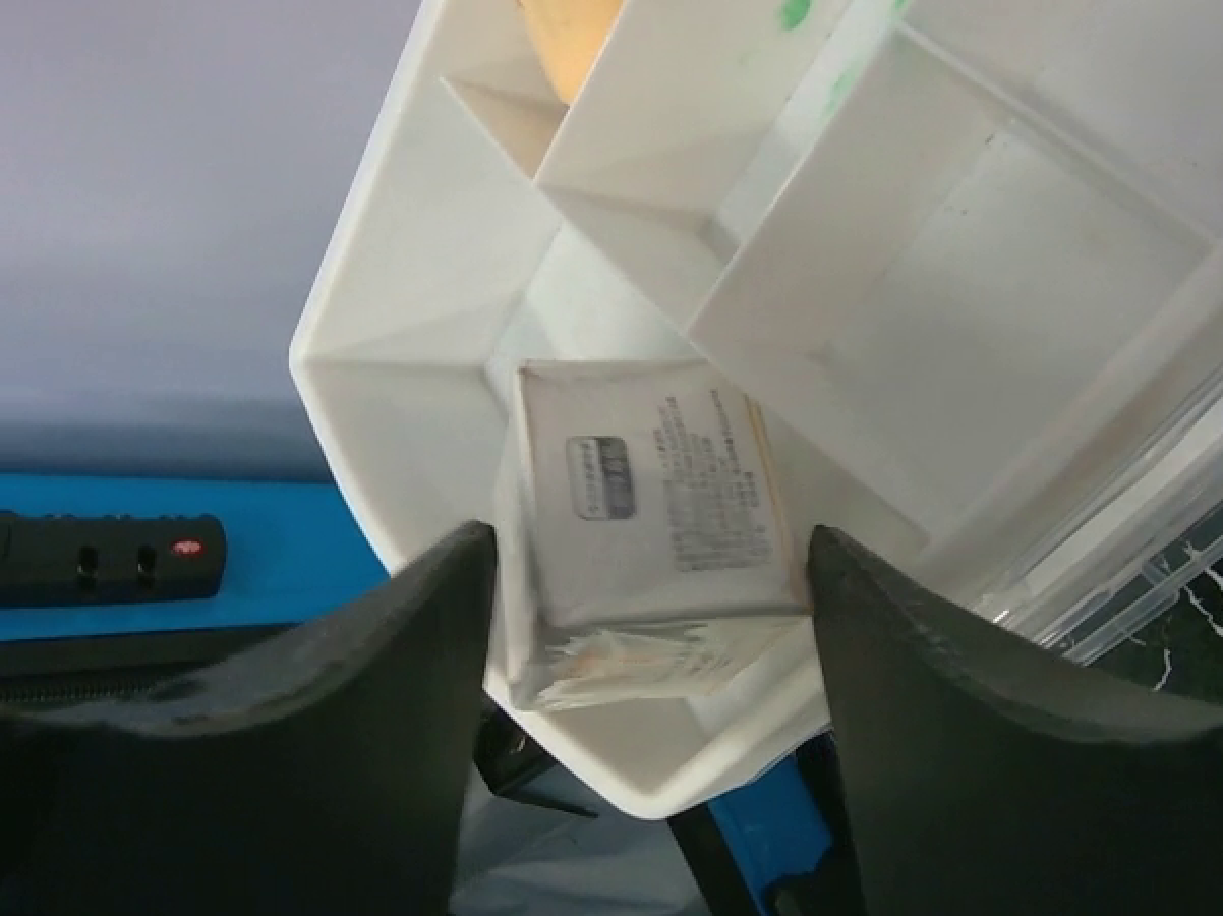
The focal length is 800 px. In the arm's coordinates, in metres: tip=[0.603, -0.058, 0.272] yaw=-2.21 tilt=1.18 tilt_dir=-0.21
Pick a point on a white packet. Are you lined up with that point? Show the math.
White packet: pixel (642, 485)
Spot straight below the gripper: (649, 552)
Error right in the picture ≈ 0.003 m
Error up in the picture ≈ 0.012 m
Picture right, in the arm's axes = (cos(yaw), sin(yaw)) = (cos(-2.21), sin(-2.21)) = (-0.597, -0.803)
Picture up, in the arm's axes = (-sin(yaw), cos(yaw)) = (0.803, -0.597)
Move = error right × picture right + error up × picture up = 0.003 × (-0.597, -0.803) + 0.012 × (0.803, -0.597) = (0.008, -0.010) m
Target = tip + move = (0.603, -0.058) + (0.008, -0.010) = (0.611, -0.068) m
Distance to move = √(0.008² + (-0.010)²) = 0.013 m
Lined up (within 0.02 m)? 0.013 < 0.02, so yes
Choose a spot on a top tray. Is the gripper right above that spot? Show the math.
Top tray: pixel (408, 357)
Spot straight below the gripper: (649, 552)
Error right in the picture ≈ -0.122 m
Error up in the picture ≈ 0.062 m
Picture right, in the arm's axes = (cos(yaw), sin(yaw)) = (cos(-2.21), sin(-2.21)) = (-0.597, -0.803)
Picture up, in the arm's axes = (-sin(yaw), cos(yaw)) = (0.803, -0.597)
Move = error right × picture right + error up × picture up = -0.122 × (-0.597, -0.803) + 0.062 × (0.803, -0.597) = (0.123, 0.061) m
Target = tip + move = (0.603, -0.058) + (0.123, 0.061) = (0.726, 0.003) m
Distance to move = √(0.123² + 0.061²) = 0.137 m
Lined up (within 0.02 m)? 0.137 ≥ 0.02, so no
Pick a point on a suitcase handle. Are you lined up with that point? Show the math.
Suitcase handle: pixel (102, 556)
Spot straight below the gripper: (649, 552)
Error right in the picture ≈ -0.206 m
Error up in the picture ≈ -0.001 m
Picture right, in the arm's axes = (cos(yaw), sin(yaw)) = (cos(-2.21), sin(-2.21)) = (-0.597, -0.803)
Picture up, in the arm's axes = (-sin(yaw), cos(yaw)) = (0.803, -0.597)
Move = error right × picture right + error up × picture up = -0.206 × (-0.597, -0.803) + (-0.001) × (0.803, -0.597) = (0.122, 0.166) m
Target = tip + move = (0.603, -0.058) + (0.122, 0.166) = (0.725, 0.108) m
Distance to move = √(0.122² + 0.166²) = 0.206 m
Lined up (within 0.02 m)? 0.206 ≥ 0.02, so no
